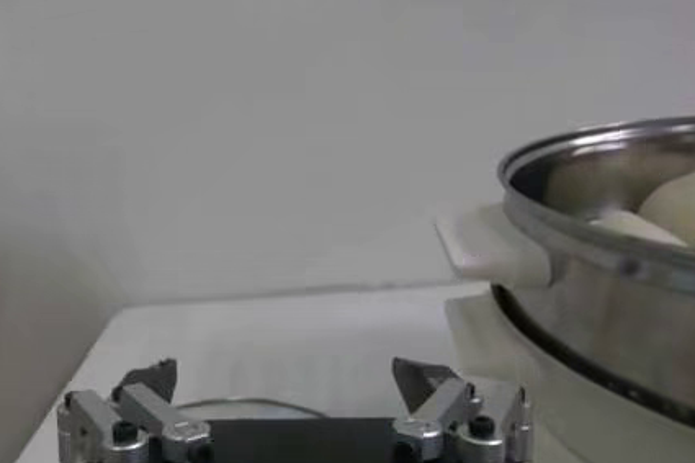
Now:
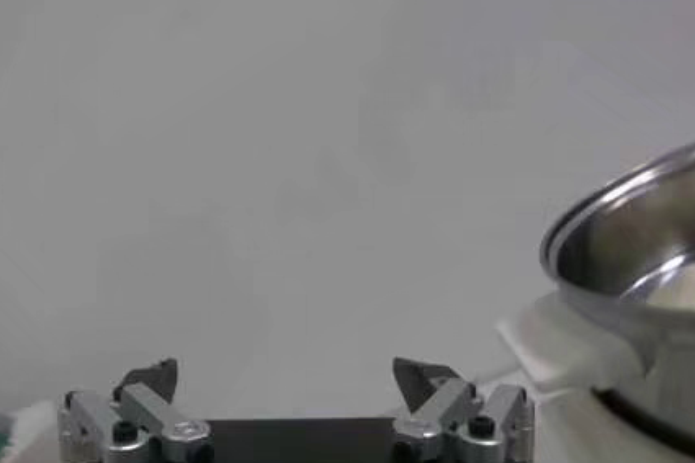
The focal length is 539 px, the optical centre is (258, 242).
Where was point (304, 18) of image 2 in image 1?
out of view
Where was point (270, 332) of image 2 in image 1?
[217, 181]
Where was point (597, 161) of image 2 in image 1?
[575, 117]
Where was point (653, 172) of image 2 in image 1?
[624, 133]
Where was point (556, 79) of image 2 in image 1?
[574, 22]
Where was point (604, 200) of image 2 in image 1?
[572, 143]
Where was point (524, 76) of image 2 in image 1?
[546, 7]
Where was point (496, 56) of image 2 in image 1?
out of view
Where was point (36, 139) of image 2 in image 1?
out of view
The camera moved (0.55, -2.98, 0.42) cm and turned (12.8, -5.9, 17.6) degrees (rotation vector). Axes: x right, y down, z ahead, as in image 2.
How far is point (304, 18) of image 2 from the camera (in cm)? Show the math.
Same point in image 1: out of view, so can't triangulate
Depth ≈ 57.4 cm
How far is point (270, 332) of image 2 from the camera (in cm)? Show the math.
Same point in image 1: (217, 181)
Lens distortion: small
Corrected for the turn = (217, 181) rotated by (-12.8, 5.9, -17.6) degrees = (274, 307)
Disparity in y = 307 − 332 = -25 px
Pixels from centre = 307 − 242 = 65 px
Depth = (focal length × move down − pixels from centre × move ahead) ÷ disparity = (539 × (-2.98) − 65 × 0.42) ÷ (-25) = (-1606.22 − 27.3) ÷ (-25) = -1633.52 ÷ (-25) = 65.3 cm
